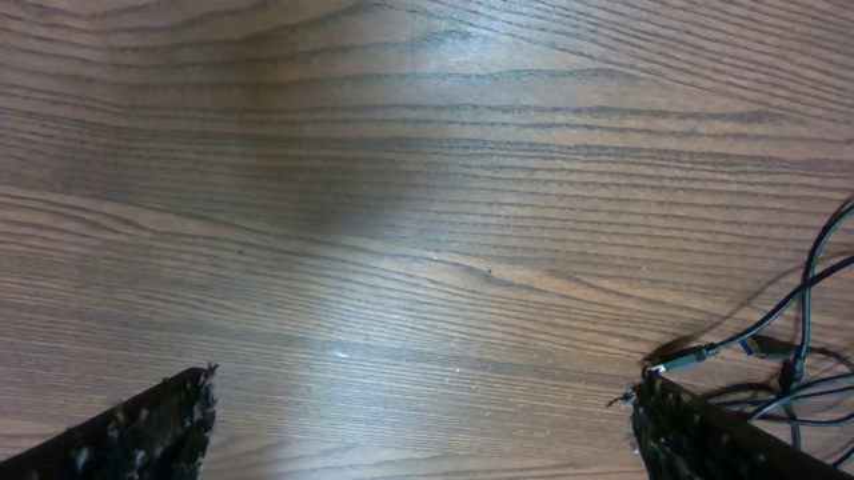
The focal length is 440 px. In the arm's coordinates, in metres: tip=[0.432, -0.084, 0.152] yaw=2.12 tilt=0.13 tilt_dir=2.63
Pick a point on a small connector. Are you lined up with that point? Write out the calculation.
Small connector: pixel (691, 355)
Going straight down, the gripper lands at: (393, 193)
Error right in the picture ≈ 0.211 m
Error up in the picture ≈ -0.123 m
Picture right, in the arm's axes = (cos(yaw), sin(yaw)) = (cos(2.12), sin(2.12)) = (-0.522, 0.853)
Picture up, in the arm's axes = (-sin(yaw), cos(yaw)) = (-0.853, -0.522)
Move = error right × picture right + error up × picture up = 0.211 × (-0.522, 0.853) + (-0.123) × (-0.853, -0.522) = (-0.005, 0.244) m
New position = tip + move = (0.432, -0.084) + (-0.005, 0.244) = (0.427, 0.160) m
Distance to move = √((-0.005)² + 0.244²) = 0.244 m
Lined up (within 0.02 m)? 0.244 ≥ 0.02, so no
